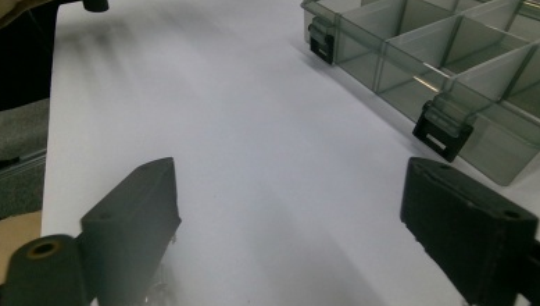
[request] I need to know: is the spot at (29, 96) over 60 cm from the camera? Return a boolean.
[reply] true
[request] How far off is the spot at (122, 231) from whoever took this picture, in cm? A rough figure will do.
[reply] 6 cm
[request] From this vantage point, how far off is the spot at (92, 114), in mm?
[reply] 228 mm
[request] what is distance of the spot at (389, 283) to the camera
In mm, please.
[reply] 129 mm
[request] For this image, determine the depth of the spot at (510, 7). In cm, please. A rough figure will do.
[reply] 22 cm
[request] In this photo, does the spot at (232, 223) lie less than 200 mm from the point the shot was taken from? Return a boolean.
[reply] true
